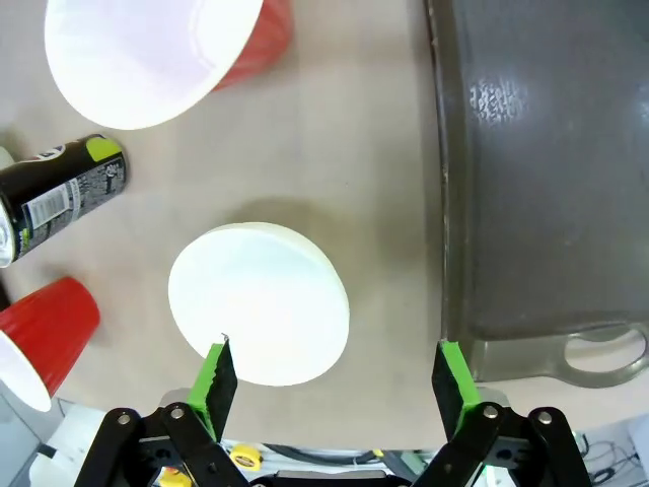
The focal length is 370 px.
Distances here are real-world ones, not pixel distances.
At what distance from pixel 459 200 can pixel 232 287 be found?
14.0 cm

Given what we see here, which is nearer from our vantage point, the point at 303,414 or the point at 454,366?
the point at 454,366

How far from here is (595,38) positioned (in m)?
0.144

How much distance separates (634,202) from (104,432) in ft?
0.981

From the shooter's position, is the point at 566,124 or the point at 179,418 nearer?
the point at 179,418

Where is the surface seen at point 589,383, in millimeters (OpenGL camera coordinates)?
(200, -98, -214)

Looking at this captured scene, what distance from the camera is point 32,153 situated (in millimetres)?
242

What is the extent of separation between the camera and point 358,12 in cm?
17.1

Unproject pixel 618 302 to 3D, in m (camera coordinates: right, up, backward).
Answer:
(0.223, -0.038, -0.214)

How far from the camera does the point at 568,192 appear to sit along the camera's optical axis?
7.44 inches

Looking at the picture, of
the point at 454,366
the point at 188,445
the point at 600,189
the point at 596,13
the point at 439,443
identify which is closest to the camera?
the point at 188,445

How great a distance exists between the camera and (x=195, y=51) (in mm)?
189

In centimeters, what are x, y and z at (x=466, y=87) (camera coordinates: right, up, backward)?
(7.7, 9.0, -17.6)

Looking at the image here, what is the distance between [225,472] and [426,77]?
0.657 feet

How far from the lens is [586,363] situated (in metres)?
0.248

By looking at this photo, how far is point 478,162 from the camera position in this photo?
0.633 ft

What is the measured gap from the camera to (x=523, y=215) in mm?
201

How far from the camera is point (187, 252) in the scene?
19.6cm

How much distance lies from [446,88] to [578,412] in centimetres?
32.2

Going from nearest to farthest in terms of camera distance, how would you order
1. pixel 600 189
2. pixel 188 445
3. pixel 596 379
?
pixel 188 445 → pixel 600 189 → pixel 596 379

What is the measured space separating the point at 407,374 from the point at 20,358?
307 mm

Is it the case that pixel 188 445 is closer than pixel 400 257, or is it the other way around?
pixel 188 445

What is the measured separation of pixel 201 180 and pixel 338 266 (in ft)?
0.353
